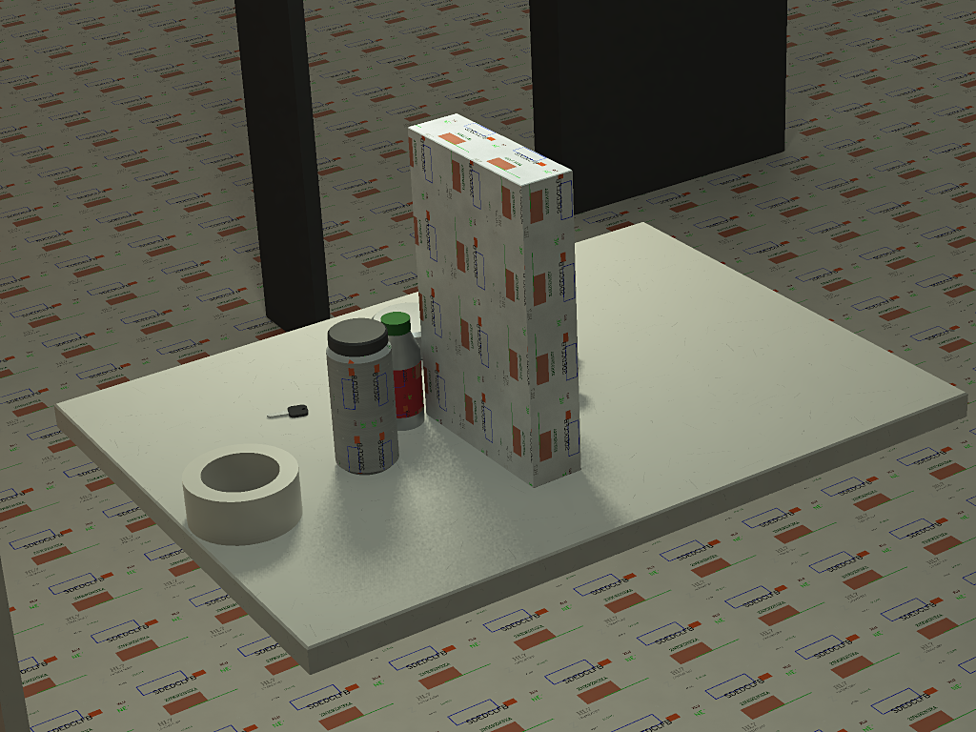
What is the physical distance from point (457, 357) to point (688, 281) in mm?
448

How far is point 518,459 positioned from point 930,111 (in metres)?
3.45

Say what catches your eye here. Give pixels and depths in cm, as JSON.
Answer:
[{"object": "key", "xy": [291, 412], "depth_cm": 229.9}]

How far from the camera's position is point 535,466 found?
213.4 centimetres

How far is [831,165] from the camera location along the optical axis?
508.4cm

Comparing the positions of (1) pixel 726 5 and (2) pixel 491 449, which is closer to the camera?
(2) pixel 491 449

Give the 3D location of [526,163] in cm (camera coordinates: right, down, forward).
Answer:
(3.6, -18.8, 204.4)

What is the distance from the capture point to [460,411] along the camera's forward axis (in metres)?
2.22

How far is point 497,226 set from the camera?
2055mm

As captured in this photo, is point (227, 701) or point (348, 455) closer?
point (348, 455)

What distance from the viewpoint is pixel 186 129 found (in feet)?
17.98

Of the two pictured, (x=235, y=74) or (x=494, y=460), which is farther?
(x=235, y=74)

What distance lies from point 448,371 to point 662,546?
1.50m

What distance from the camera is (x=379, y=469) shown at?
2.17 m

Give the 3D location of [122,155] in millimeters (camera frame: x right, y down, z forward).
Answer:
(-887, -510, 5338)

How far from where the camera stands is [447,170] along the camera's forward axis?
210.1cm

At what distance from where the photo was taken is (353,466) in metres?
2.17

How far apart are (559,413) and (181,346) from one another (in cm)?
237.1
